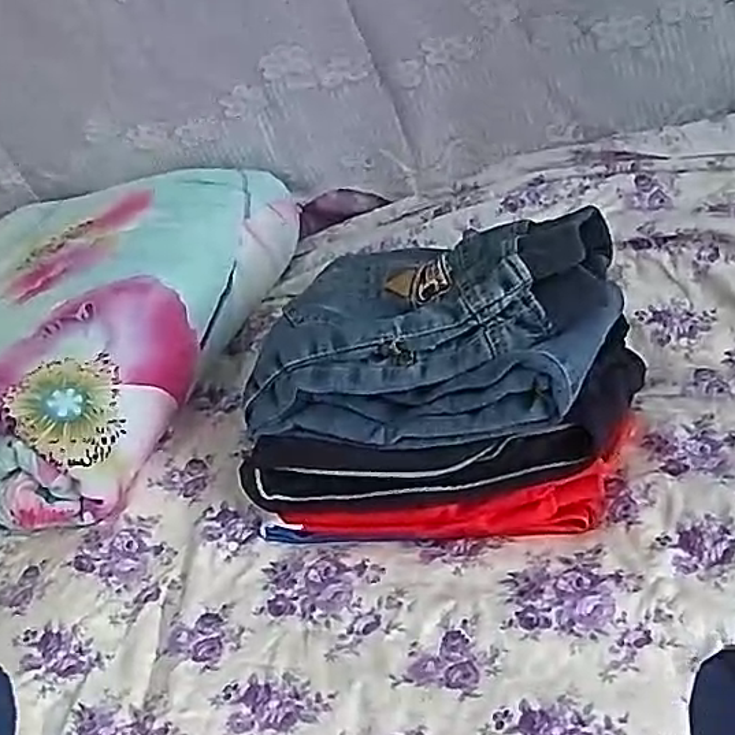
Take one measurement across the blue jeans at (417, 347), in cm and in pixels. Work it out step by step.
Physical size ≈ 24.3 cm
Opposite edges: (250, 381), (621, 307)
Size in pixels = √((621 - 250)² + (381 - 307)²) = 378 px
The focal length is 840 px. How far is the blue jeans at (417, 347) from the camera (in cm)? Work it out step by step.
Distance from the camera = focal length · physical size / size in pixels = 840 · 24.3 / 378 = 54.0 cm
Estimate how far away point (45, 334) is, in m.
0.675
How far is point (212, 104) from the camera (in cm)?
83.4
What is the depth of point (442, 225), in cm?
75.0
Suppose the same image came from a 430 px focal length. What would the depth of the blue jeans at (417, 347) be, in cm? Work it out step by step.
Distance from the camera = focal length · physical size / size in pixels = 430 · 24.3 / 378 = 27.6 cm
